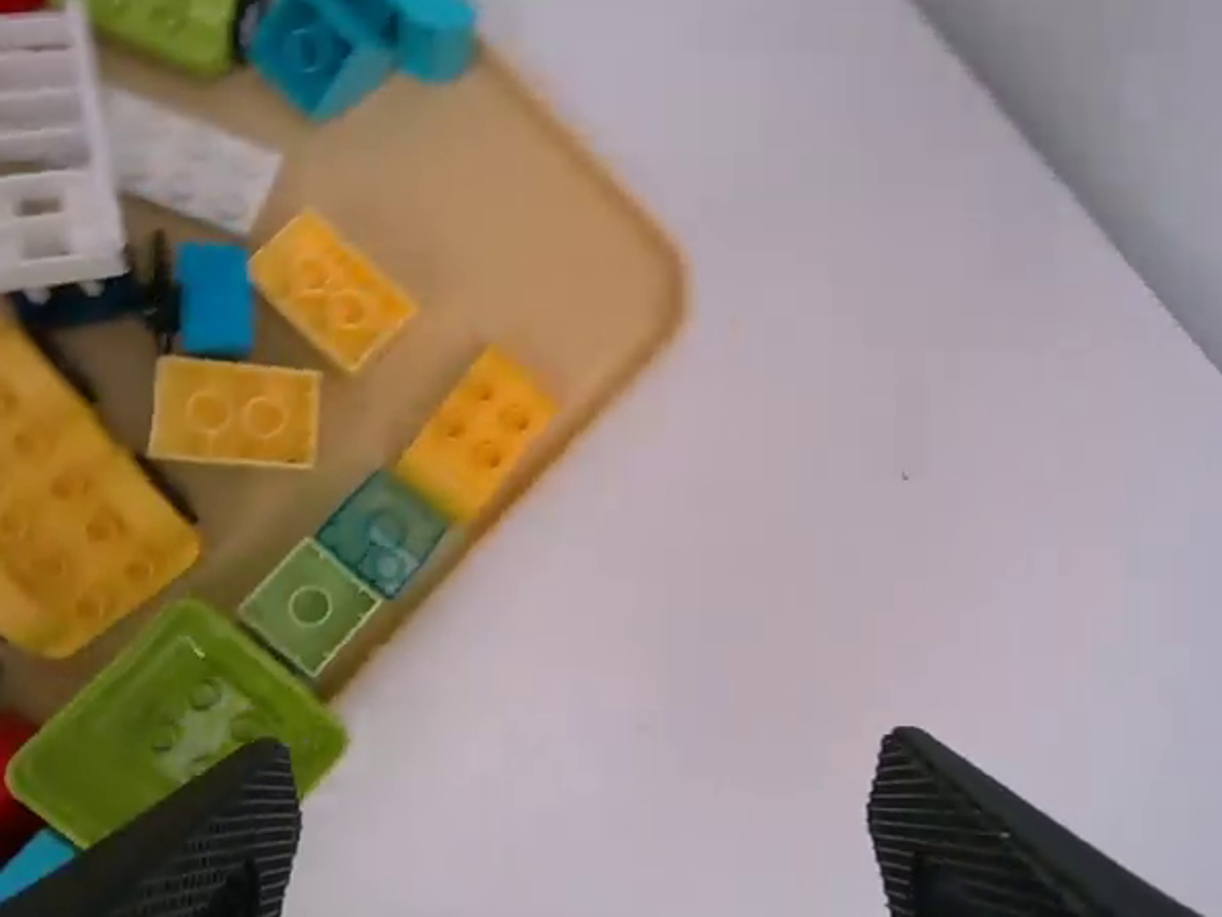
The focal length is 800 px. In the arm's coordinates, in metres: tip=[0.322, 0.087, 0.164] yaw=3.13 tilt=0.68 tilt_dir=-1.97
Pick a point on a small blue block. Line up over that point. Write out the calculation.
Small blue block: at (48, 850)
Spot straight below the gripper: (419, 675)
Error right in the picture ≈ -0.103 m
Error up in the picture ≈ -0.043 m
Picture right, in the arm's axes = (cos(yaw), sin(yaw)) = (cos(3.13), sin(3.13)) = (-1.000, 0.012)
Picture up, in the arm's axes = (-sin(yaw), cos(yaw)) = (-0.012, -1.000)
Move = error right * picture right + error up * picture up = -0.103 * (-1.000, 0.012) + (-0.043) * (-0.012, -1.000) = (0.104, 0.042) m
New position = tip + move = (0.322, 0.087) + (0.104, 0.042) = (0.426, 0.129) m
Length of the move = sqrt(0.104^2 + 0.042^2) = 0.112 m
Lined up before moving (within 0.02 m)? 0.112 >= 0.02, so no
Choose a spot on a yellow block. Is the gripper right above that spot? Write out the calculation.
Yellow block: at (312, 275)
Spot straight below the gripper: (419, 675)
Error right in the picture ≈ -0.042 m
Error up in the picture ≈ 0.134 m
Picture right, in the arm's axes = (cos(yaw), sin(yaw)) = (cos(3.13), sin(3.13)) = (-1.000, 0.012)
Picture up, in the arm's axes = (-sin(yaw), cos(yaw)) = (-0.012, -1.000)
Move = error right * picture right + error up * picture up = -0.042 * (-1.000, 0.012) + 0.134 * (-0.012, -1.000) = (0.040, -0.135) m
New position = tip + move = (0.322, 0.087) + (0.040, -0.135) = (0.362, -0.048) m
Length of the move = sqrt(0.040^2 + (-0.135)^2) = 0.141 m
Lined up (within 0.02 m)? 0.141 >= 0.02, so no
